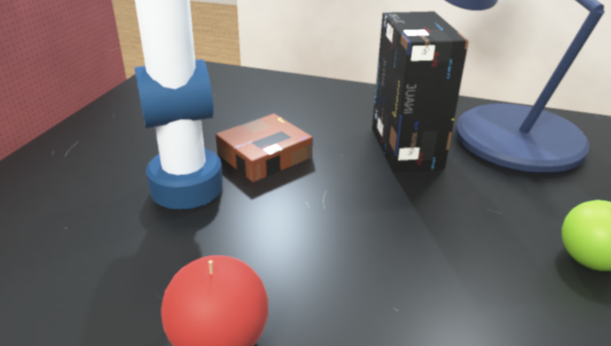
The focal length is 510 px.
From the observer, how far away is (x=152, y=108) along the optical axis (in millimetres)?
455

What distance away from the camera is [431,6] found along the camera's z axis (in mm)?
1022

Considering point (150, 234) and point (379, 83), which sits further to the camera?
point (379, 83)

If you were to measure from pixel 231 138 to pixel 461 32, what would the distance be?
649 millimetres

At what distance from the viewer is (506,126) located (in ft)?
2.09

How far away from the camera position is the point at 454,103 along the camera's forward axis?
0.54m

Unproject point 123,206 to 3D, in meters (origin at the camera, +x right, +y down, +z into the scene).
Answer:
(-0.186, 0.034, 0.522)

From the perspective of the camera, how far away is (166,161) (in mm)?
504

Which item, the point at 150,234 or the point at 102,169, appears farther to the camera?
the point at 102,169

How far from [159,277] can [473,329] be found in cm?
26.0

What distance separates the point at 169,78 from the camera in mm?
450

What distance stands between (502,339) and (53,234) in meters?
0.41

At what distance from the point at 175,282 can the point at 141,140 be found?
0.33 m

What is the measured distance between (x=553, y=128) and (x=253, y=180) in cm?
37.8

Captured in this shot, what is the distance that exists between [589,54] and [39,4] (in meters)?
0.96

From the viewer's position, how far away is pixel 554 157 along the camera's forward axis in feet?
1.90

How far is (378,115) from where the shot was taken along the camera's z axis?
2.053 feet

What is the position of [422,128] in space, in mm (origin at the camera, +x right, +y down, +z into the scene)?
(127, -48, 553)

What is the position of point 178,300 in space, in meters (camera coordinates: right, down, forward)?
(-0.084, 0.084, 0.340)

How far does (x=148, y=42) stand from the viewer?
1.414 feet
